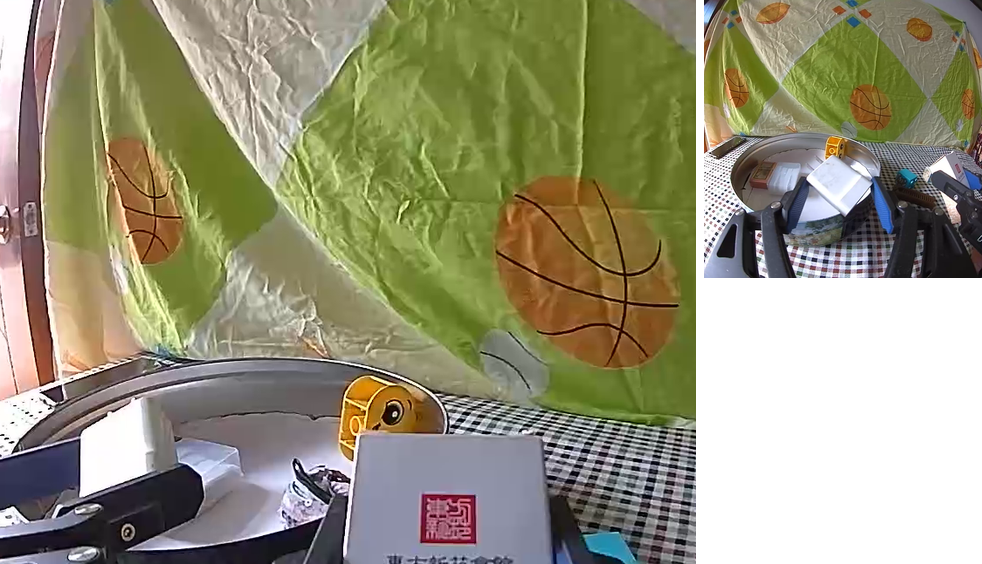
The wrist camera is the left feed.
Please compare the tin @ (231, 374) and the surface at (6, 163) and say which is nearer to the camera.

I'd say the tin @ (231, 374).

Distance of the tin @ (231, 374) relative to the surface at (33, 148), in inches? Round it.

approx 24 in

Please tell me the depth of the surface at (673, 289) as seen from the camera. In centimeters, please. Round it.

37 cm from the camera.

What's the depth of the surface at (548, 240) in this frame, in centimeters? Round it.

I'd estimate 41 cm.

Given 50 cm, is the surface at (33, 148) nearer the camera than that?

No.

